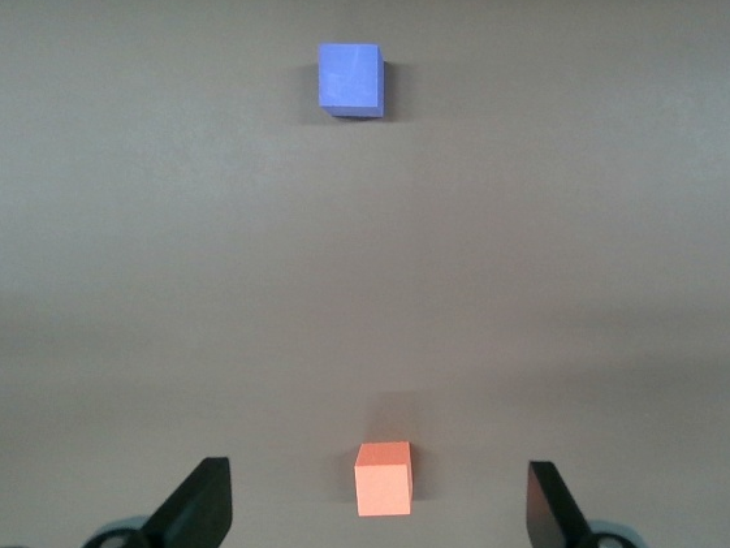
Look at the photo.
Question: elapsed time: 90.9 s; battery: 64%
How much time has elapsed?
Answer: The elapsed time is 90.9 seconds.

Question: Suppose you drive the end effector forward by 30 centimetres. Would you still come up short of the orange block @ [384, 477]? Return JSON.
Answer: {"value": true}

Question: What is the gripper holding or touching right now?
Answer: Nothing, it looks empty.

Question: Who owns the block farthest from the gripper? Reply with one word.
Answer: Unknown

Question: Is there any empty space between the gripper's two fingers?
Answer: Yes, there is open space between the two fingers.

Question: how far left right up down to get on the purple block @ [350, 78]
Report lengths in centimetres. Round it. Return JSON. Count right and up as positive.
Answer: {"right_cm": -5, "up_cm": 23}

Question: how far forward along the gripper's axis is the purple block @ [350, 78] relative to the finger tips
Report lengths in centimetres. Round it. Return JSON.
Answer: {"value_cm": 36}

